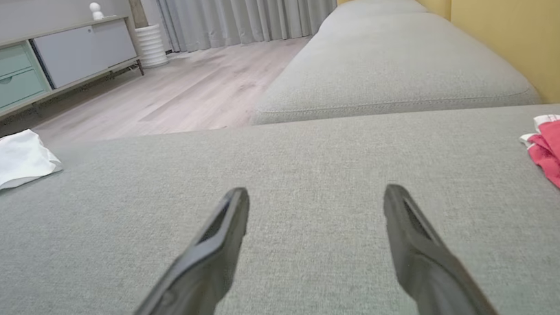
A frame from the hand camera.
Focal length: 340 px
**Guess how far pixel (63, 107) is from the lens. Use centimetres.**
251.5 centimetres

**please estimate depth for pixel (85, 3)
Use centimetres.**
297.6 centimetres

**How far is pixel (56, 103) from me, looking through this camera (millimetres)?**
2624 millimetres

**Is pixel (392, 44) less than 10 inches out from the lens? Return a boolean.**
false

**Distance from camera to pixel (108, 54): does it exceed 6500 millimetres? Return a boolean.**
false

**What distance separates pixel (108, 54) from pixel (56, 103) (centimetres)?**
52.6 centimetres

